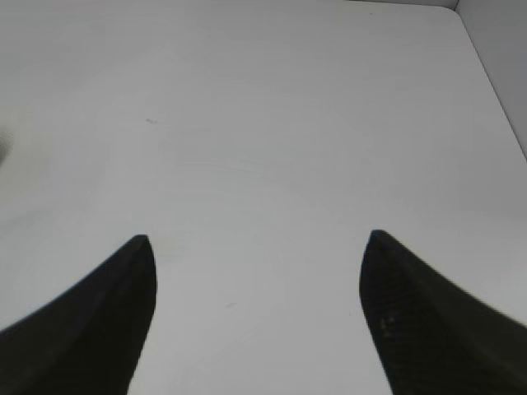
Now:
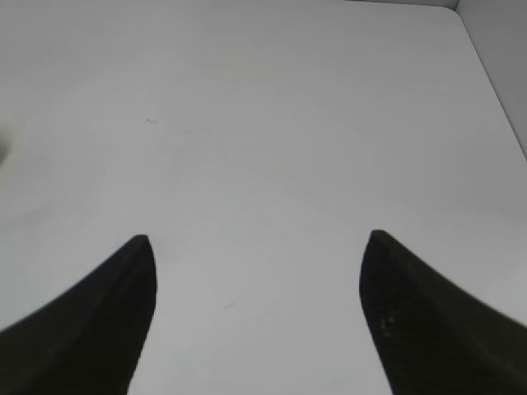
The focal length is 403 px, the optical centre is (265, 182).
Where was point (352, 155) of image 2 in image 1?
[351, 155]
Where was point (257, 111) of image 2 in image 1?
[256, 111]
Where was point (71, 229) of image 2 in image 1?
[70, 229]
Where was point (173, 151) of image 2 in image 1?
[172, 152]
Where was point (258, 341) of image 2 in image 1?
[258, 341]
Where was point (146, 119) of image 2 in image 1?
[146, 119]
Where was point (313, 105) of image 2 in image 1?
[312, 105]
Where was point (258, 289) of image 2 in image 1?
[258, 289]
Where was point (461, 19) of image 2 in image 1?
[461, 18]
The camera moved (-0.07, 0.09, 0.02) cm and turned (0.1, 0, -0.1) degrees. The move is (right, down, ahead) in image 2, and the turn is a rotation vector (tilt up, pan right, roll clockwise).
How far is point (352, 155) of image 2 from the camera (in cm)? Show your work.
In image 1: (351, 155)
Lens distortion: small
Without the rotation = (351, 155) rotated by (-0.1, 0, 0.1) degrees = (351, 156)
Shift in x = 351 - 352 = -1 px, too small to triangulate
Depth ~ 42.5 cm
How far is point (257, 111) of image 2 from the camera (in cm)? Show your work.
In image 1: (256, 111)
Lens distortion: small
Without the rotation = (256, 111) rotated by (-0.1, 0, 0.1) degrees = (256, 112)
Shift in x = 256 - 257 = -1 px, too small to triangulate
Depth ~ 46.0 cm
